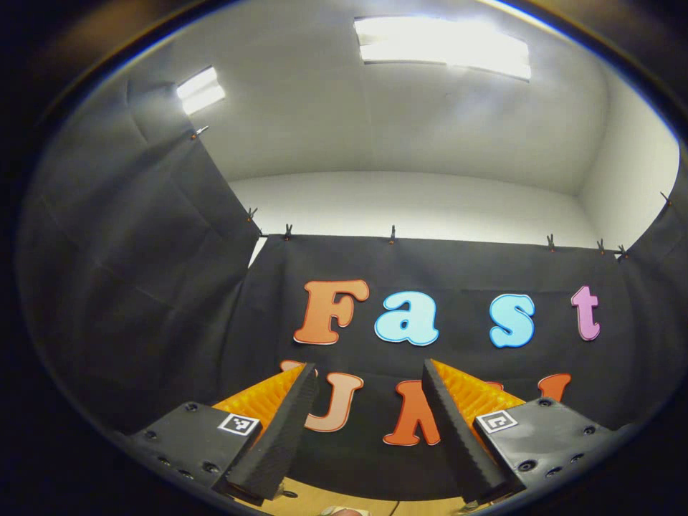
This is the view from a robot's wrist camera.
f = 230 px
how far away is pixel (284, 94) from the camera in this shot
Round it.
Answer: 127 cm
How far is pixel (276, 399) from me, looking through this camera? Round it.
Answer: 9 cm
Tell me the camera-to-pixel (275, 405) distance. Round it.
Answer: 8 cm
